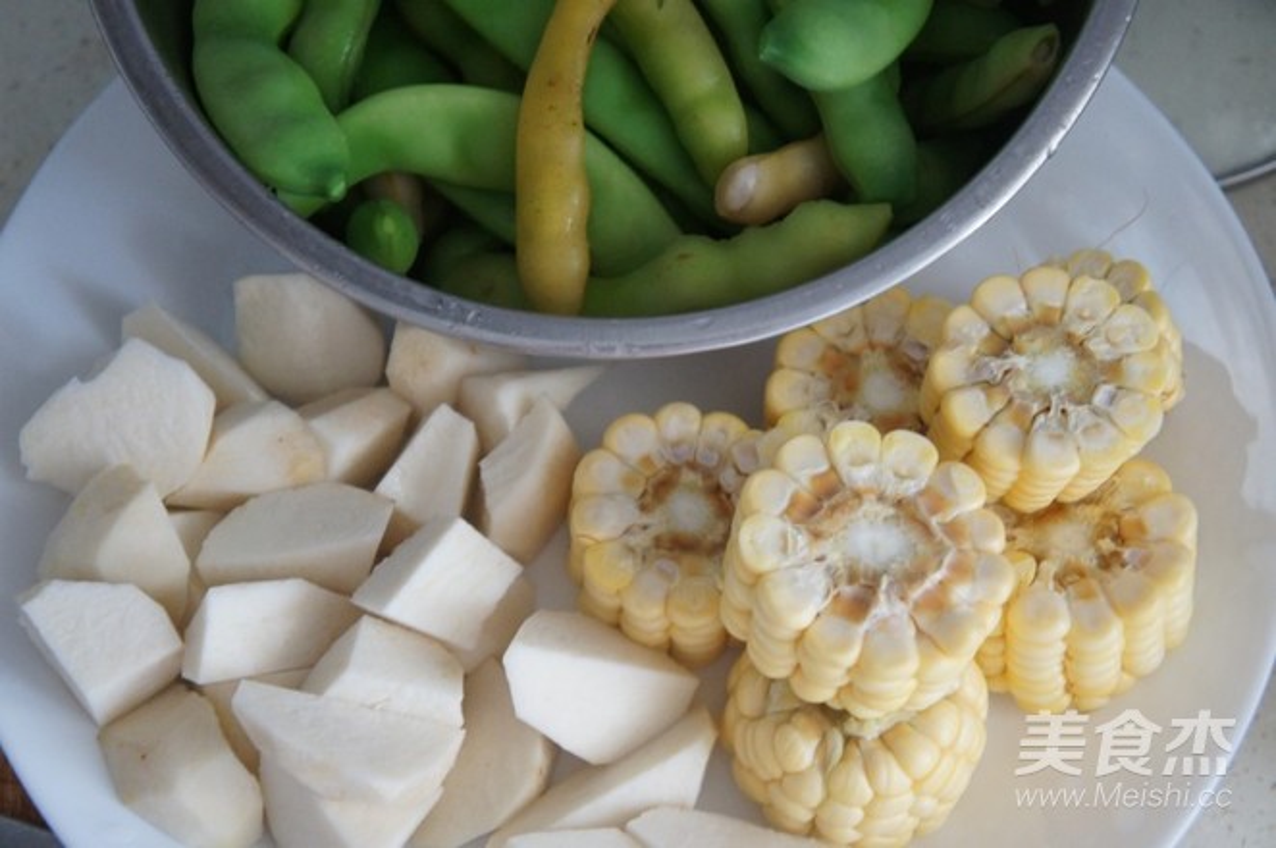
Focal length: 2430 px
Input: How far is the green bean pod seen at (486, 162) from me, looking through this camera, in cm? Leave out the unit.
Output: 44.8
